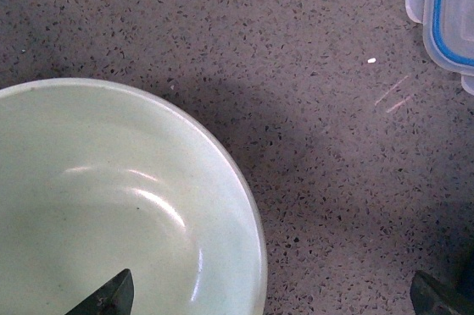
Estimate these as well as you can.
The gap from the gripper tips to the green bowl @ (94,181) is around 4 in.
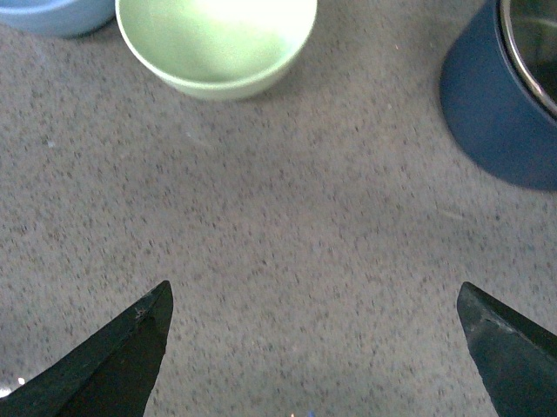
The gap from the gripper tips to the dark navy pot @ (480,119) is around 8 in.
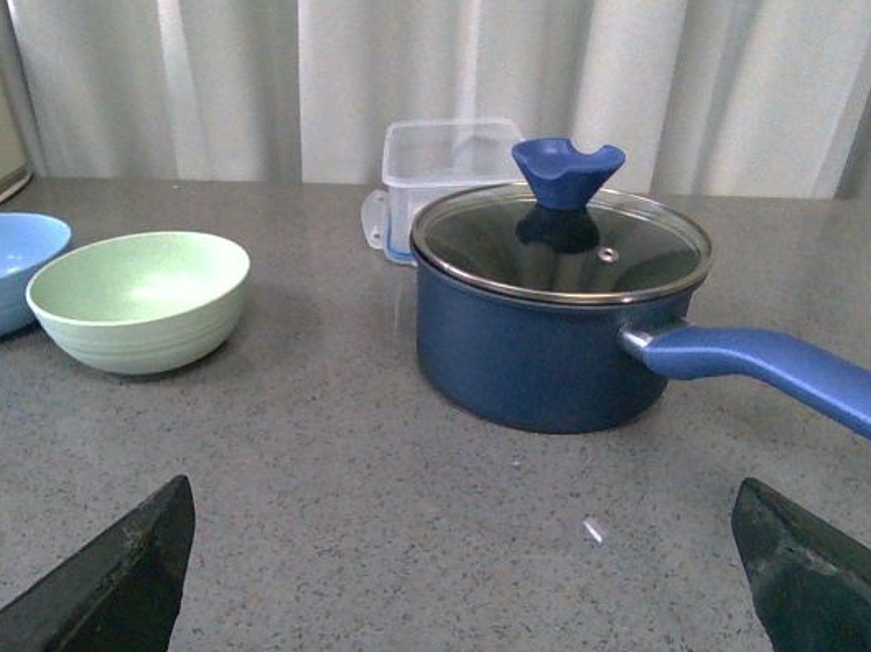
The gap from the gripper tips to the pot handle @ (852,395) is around 8 in.
